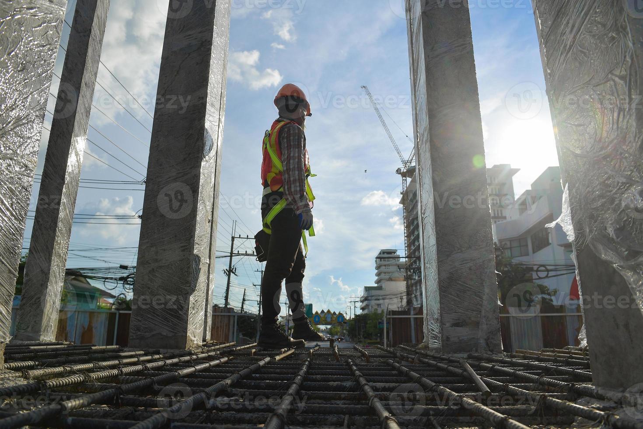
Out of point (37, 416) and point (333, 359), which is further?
point (333, 359)

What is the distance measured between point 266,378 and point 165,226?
8.37 ft

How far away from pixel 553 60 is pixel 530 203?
53.0 meters

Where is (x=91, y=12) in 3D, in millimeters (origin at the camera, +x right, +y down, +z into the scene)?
(-3589, -3139, 6387)

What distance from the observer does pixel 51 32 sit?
2.23m

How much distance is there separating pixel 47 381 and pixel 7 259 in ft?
2.11

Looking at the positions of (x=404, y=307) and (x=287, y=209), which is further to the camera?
(x=404, y=307)

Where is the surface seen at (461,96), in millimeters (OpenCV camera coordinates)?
(1592, -1348, 4668)

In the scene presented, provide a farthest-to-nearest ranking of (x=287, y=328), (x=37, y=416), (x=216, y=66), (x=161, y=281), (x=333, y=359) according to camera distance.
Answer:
(x=287, y=328) > (x=216, y=66) > (x=161, y=281) > (x=333, y=359) > (x=37, y=416)

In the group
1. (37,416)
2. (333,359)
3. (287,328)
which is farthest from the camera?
(287,328)

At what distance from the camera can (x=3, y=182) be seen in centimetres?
190

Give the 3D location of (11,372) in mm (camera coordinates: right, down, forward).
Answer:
(-1458, 744, 1928)

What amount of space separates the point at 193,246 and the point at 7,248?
2245 mm

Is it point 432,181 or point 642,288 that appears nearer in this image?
point 642,288

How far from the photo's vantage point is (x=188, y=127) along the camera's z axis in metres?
4.53

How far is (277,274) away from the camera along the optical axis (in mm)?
4043

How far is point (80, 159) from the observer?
628 centimetres

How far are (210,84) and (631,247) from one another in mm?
4398

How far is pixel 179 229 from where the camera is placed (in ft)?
13.8

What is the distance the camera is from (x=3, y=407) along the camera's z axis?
1301mm

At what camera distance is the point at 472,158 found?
14.7ft

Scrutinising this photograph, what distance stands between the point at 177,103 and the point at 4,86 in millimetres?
2847

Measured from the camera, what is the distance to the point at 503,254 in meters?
38.7
